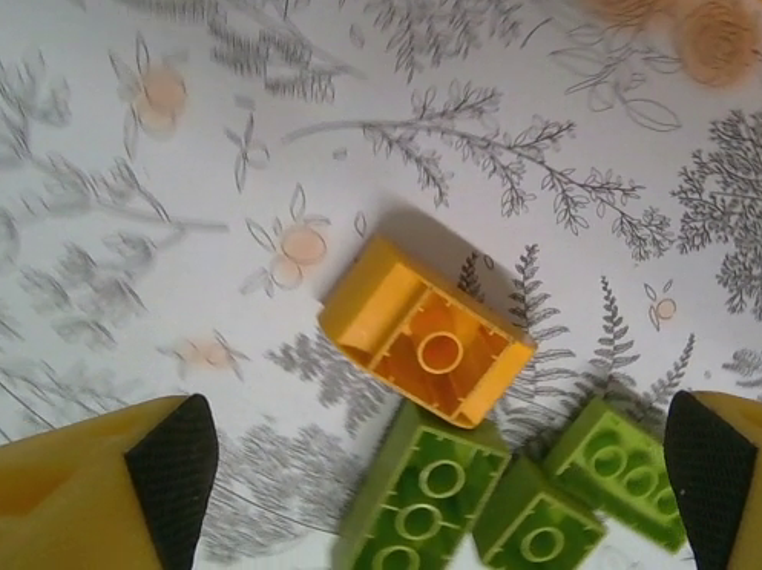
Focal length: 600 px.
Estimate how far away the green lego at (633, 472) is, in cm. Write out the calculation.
True size ≈ 3.0 cm
Endpoints: (606, 512), (655, 442)
Size in the image = √((655 − 606)² + (512 − 442)²) = 85 px
Depth = focal length × true size / size in the image = 600 × 3.0 / 85 = 21.2 cm
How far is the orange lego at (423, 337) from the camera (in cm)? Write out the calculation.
True size ≈ 5.9 cm
Endpoints: (340, 282), (503, 390)
Size in the image = √((503 − 340)² + (390 − 282)²) = 196 px
Depth = focal length × true size / size in the image = 600 × 5.9 / 196 = 18.1 cm
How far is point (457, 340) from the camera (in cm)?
17.1
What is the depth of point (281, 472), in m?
0.195
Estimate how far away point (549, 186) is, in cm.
19.0
